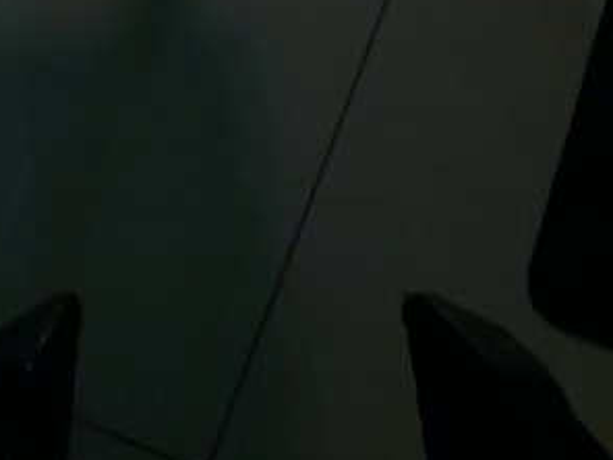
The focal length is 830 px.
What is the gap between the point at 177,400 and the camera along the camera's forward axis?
2.285ft

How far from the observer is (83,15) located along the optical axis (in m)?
0.795

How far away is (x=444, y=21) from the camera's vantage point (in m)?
0.845

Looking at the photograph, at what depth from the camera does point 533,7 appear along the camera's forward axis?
2.829 ft

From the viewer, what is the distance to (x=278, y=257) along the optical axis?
752mm

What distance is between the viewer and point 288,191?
774mm

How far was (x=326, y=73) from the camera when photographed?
814mm

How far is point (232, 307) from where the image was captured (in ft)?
2.393

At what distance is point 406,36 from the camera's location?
835 mm

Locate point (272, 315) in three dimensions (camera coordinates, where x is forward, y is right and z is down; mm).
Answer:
(733, -32, 76)

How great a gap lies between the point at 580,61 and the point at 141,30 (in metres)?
0.437

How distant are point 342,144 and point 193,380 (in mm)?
265

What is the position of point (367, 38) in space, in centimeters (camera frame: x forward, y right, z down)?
(83.0, 5.9, -19.0)

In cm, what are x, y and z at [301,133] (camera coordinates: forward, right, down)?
(79.4, -0.7, -9.2)
